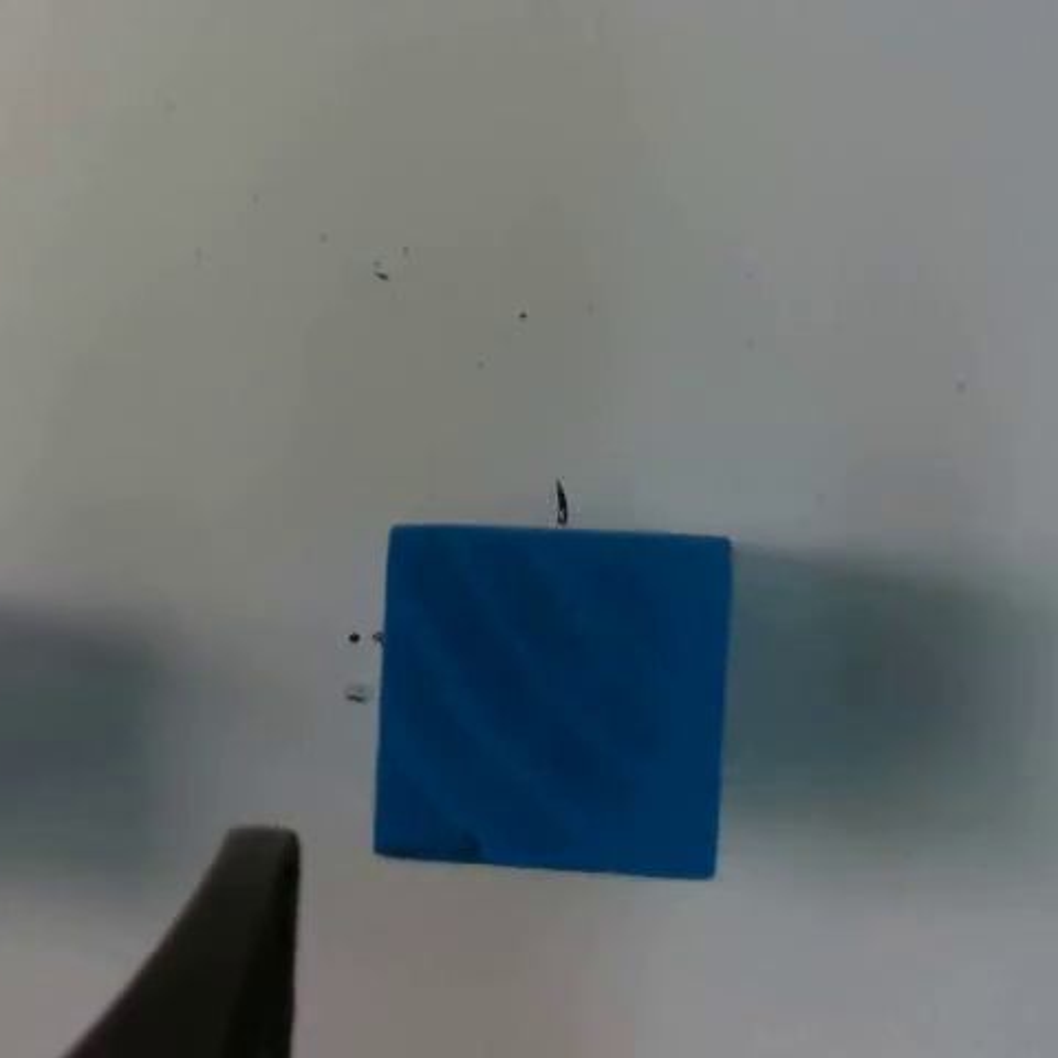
| lens-to-blue cube distance | 19 centimeters. |
| estimated width of the blue cube | 5 centimeters. |
